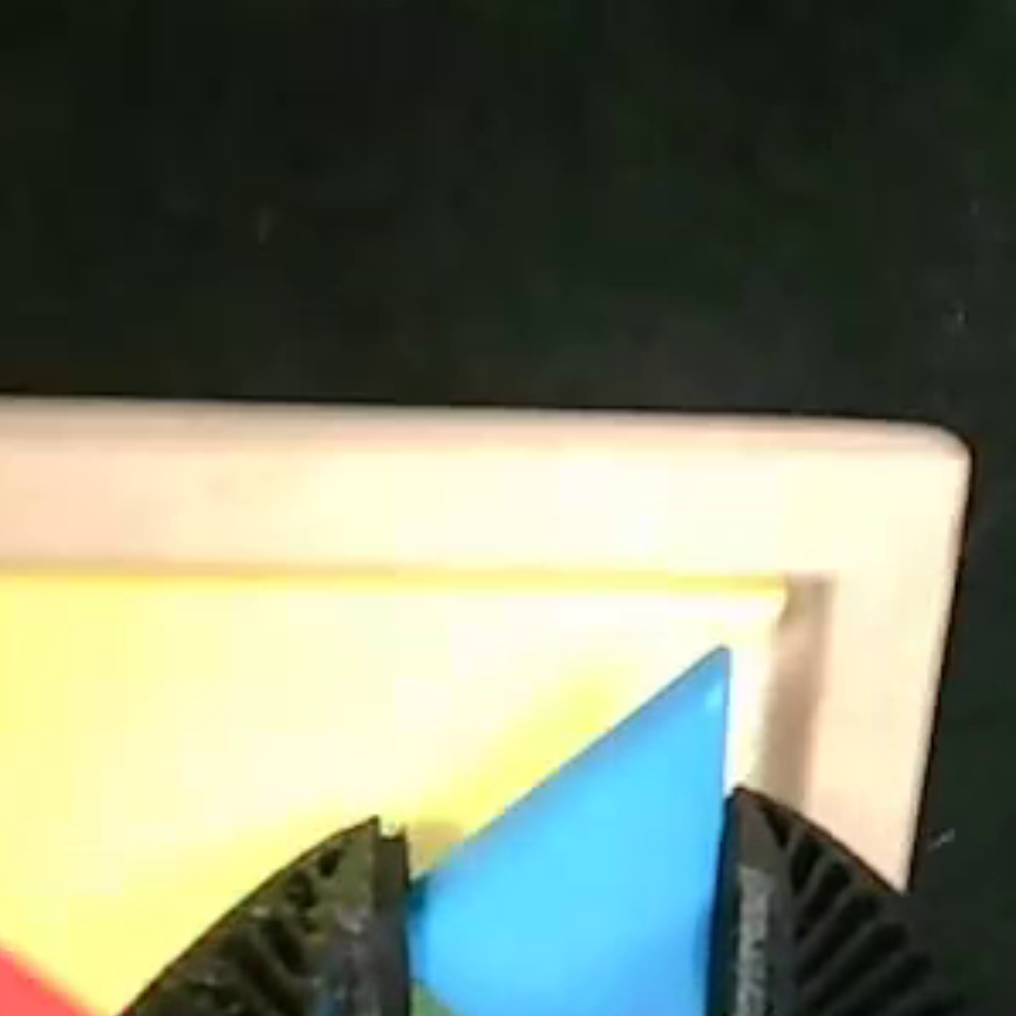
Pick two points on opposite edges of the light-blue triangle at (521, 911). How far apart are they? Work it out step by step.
Real size ≈ 2.5 cm
Edges: (415, 902), (711, 927)
Size in pixels = √((711 − 415)² + (927 − 902)²) = 297 px
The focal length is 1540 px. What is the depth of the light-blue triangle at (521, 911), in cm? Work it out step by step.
Distance = focal length × real size / size in pixels = 1540 × 2.5 / 297 = 13.0 cm
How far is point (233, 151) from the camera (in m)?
0.121
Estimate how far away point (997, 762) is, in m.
0.152
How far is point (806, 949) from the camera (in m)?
0.110
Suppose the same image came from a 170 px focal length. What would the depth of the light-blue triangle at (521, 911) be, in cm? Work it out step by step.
Distance = focal length × real size / size in pixels = 170 × 2.5 / 297 = 1.4 cm
